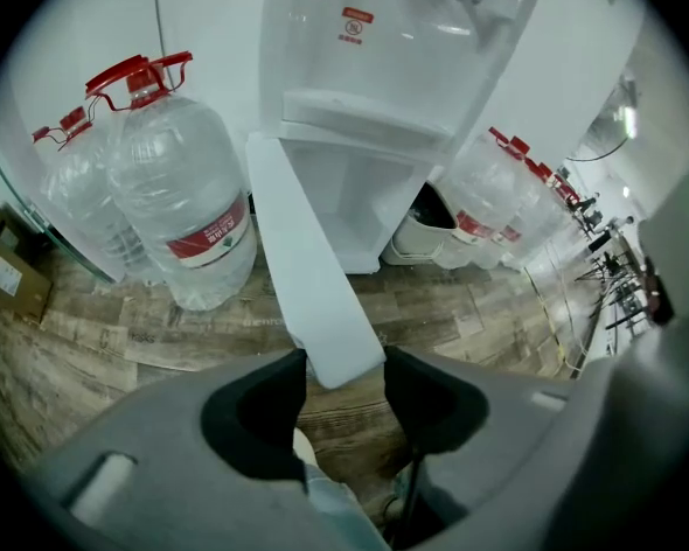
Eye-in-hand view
Estimate how far the spot at pixel <207, 297> lies from the spot at pixel <251, 342> in the physical scene. Measure in centimeters. Answer in JSON. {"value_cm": 17.7}
So how far away from us is the spot at pixel <234, 225> in this picture (centimeters)? Answer in JSON. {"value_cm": 33.6}
Order the spot at pixel <430, 257> and the spot at pixel <207, 297> by distance to the camera: which is closest? Answer in JSON. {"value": "spot at pixel <207, 297>"}
Find the distance between the spot at pixel <370, 295> and the camera. Measure in centimeters. Answer in JSON. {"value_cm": 55.0}
Tell me the distance between the camera and the spot at pixel <251, 342>. Measure in centimeters. Answer in JSON. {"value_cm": 41.7}
